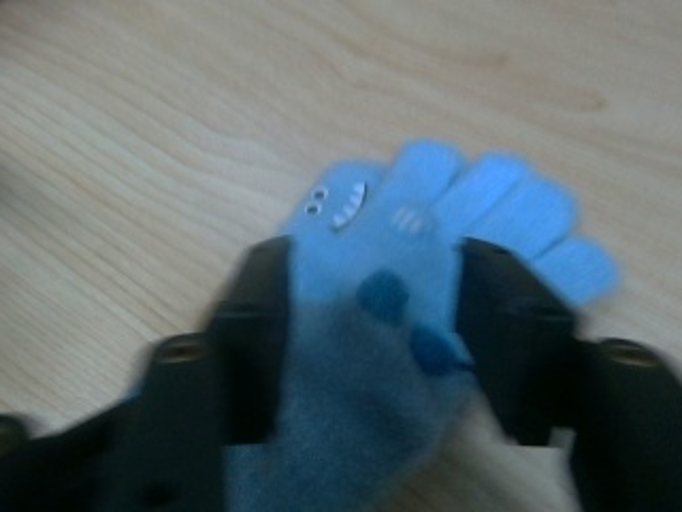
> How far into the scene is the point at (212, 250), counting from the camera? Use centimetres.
The camera is 15.7 centimetres from the point at (212, 250).
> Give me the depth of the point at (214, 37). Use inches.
Roughly 8.1 inches.
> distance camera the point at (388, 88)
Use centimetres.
Its depth is about 19.0 centimetres.
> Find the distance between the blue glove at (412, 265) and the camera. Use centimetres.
It's 11.0 centimetres away.
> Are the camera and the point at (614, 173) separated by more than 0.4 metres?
no
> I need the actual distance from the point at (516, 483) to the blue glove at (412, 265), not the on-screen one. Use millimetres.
Close to 68 millimetres.
